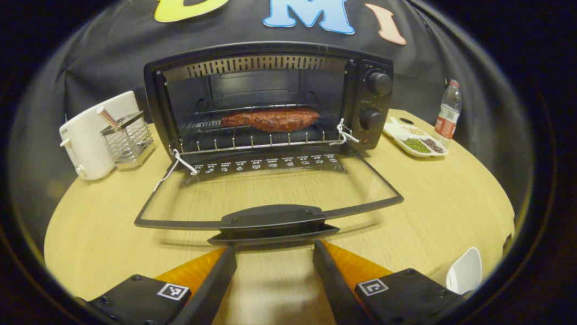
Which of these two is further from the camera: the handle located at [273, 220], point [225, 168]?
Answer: point [225, 168]
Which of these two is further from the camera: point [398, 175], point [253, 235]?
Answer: point [398, 175]
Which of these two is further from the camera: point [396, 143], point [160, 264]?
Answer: point [396, 143]
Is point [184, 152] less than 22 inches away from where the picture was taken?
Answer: Yes
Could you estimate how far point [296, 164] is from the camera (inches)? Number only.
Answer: 10.5
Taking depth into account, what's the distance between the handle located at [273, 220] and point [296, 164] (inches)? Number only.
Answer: 5.6
